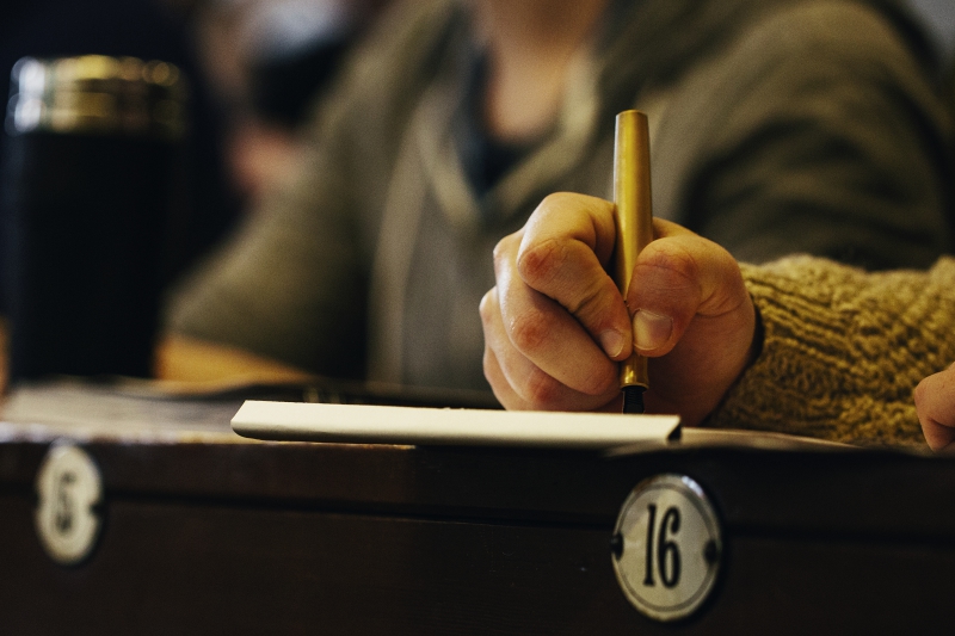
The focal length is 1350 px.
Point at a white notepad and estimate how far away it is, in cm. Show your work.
Location: (447, 425)
Opposite edges: (232, 421), (676, 432)
Apparent size = sqrt((676 - 232)^2 + (432 - 421)^2) = 444 px
True size: about 14.8 cm
Depth = focal length * true size / apparent size = 1350 * 14.8 / 444 = 45.0 cm
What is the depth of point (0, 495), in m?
0.61
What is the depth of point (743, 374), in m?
0.52
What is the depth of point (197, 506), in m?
0.54
